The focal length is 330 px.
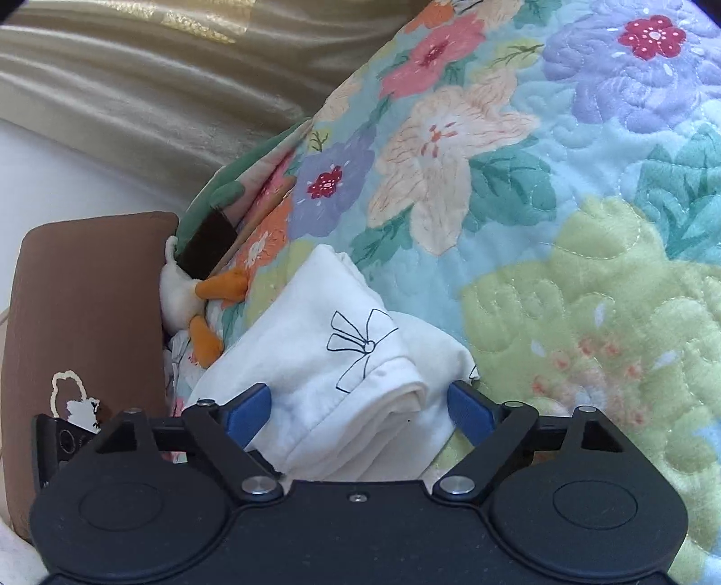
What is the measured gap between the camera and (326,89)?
0.717 m

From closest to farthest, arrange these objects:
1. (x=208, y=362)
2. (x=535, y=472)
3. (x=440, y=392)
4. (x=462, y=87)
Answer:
(x=535, y=472) < (x=440, y=392) < (x=462, y=87) < (x=208, y=362)

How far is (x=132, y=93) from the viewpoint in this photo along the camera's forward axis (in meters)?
0.617

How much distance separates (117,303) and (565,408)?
0.611 metres

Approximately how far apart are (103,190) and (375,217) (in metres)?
1.084

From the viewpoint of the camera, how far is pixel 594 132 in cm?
11.5

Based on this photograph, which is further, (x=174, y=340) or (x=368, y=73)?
(x=174, y=340)

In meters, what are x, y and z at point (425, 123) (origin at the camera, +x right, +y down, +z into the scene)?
(0.056, -0.155, 0.241)

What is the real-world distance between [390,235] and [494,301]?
0.107 metres

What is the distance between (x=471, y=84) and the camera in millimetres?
212

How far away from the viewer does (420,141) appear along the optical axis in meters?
0.237

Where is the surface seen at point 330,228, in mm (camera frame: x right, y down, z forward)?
(-25, -79, 309)

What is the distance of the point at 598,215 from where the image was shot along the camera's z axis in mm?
108

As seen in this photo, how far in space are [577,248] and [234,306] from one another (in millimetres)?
412

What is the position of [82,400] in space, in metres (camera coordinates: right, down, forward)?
(-0.403, 0.130, 0.357)

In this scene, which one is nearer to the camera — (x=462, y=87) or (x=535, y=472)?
(x=535, y=472)

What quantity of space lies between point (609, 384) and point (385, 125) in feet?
1.018

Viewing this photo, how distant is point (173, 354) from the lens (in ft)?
1.728

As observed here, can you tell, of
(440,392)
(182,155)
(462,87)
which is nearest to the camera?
(440,392)

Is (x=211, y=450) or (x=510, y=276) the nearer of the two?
(x=211, y=450)

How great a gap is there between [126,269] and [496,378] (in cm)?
62.1

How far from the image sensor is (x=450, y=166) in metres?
0.197

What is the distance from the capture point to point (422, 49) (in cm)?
31.7
